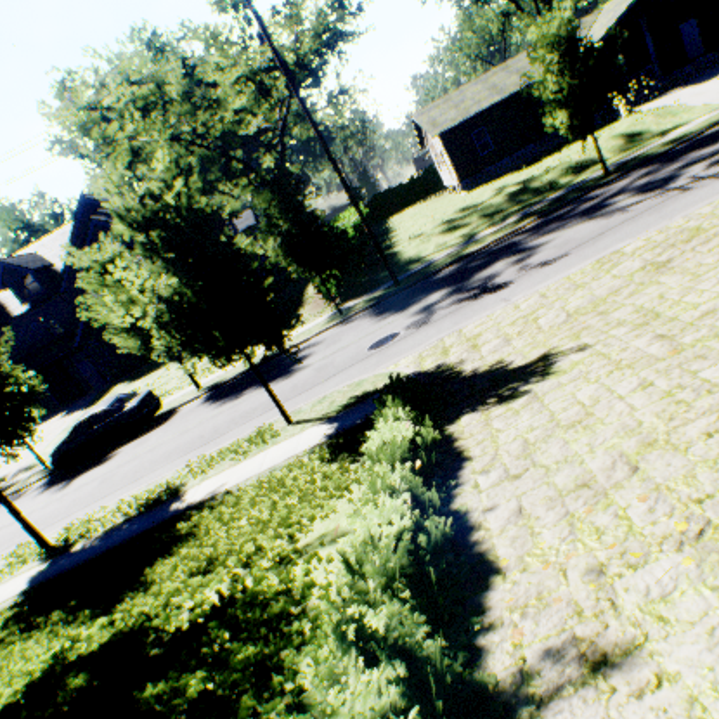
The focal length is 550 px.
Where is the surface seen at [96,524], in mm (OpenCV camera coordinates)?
(-6389, 4101, 14329)

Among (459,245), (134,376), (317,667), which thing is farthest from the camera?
(134,376)

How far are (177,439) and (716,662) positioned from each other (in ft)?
58.9

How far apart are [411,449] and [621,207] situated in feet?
42.9

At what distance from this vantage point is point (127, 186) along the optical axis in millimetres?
11606

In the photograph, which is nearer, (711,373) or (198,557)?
(711,373)

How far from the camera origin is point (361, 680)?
10.7ft

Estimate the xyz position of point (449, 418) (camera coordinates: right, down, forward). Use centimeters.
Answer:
(147, 95, 870)

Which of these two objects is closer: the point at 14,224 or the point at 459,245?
the point at 459,245

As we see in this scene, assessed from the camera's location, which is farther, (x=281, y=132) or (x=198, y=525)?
(x=281, y=132)

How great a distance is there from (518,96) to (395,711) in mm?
40634

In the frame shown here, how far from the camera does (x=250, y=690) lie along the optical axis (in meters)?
4.30

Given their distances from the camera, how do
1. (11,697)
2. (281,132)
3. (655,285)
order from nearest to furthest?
(11,697) < (655,285) < (281,132)

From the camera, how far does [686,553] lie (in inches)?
137

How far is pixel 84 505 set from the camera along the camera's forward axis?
1731 centimetres

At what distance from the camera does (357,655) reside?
344cm

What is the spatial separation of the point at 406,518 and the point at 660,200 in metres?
13.7

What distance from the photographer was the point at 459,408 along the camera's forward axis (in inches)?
351

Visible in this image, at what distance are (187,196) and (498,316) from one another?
6946 millimetres

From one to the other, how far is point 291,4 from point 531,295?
16.5 metres

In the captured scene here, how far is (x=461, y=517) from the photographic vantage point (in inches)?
220

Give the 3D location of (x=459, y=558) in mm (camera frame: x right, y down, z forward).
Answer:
(928, 1826, 4888)

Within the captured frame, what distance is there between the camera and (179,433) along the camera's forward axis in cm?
1945
